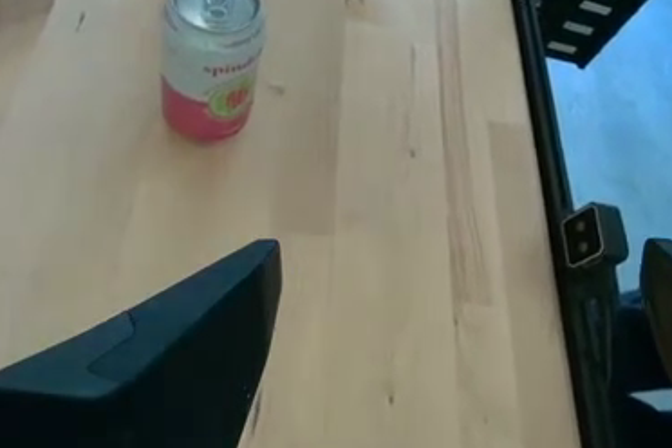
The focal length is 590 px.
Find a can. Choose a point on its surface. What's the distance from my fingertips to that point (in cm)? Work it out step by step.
Where the fingertips would meet: pixel (455, 263), depth: about 11.0 cm
Can: pixel (212, 28), depth: about 34.8 cm
Forward = object depth - fingertip depth = 34.8 - 11.0 = 23.8 cm
Right of the fingertips: about -12.3 cm
Down from the fingertips: about -9.9 cm
Distance = sqrt(forward^2 + right^2 + down^2) = sqrt(23.8^2 + (-12.3)^2 + (-9.9)^2) = 28.6 cm
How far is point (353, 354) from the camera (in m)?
0.401
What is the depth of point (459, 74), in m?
0.572
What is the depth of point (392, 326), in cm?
42.1
